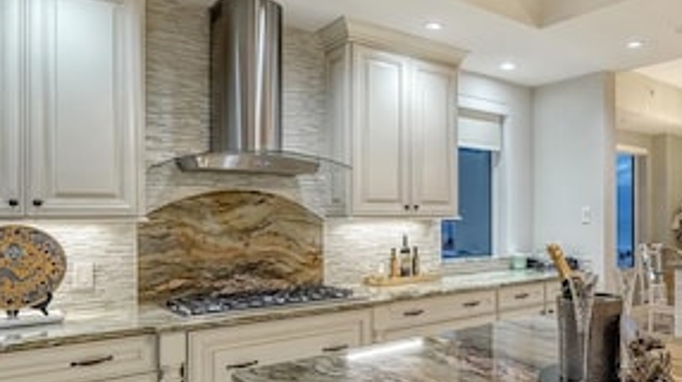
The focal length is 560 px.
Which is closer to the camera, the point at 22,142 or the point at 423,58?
the point at 22,142

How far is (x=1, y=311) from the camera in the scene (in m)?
2.96

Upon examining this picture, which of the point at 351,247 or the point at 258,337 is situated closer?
the point at 258,337

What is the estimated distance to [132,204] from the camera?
3026mm

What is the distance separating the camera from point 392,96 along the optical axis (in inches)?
145

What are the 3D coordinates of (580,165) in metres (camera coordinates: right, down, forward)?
(1.99, -0.22, 4.27)

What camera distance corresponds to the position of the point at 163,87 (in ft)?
11.3

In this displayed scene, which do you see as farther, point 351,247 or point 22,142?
point 351,247

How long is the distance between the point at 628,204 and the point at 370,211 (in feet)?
15.2

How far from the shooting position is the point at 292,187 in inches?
148

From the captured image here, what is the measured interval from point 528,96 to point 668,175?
3.20m

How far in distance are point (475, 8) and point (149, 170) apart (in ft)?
6.38

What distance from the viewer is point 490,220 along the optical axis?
480cm

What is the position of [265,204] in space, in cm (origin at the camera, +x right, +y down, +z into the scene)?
(-39, 9, 367)

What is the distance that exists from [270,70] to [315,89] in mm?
503

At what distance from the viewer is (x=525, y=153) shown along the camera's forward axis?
188 inches

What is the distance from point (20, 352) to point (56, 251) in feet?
2.09

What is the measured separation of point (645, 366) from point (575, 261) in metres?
3.10

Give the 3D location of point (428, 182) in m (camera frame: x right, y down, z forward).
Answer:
(0.63, -0.06, 3.83)

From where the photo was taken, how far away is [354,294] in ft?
11.1

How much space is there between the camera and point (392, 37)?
3635mm
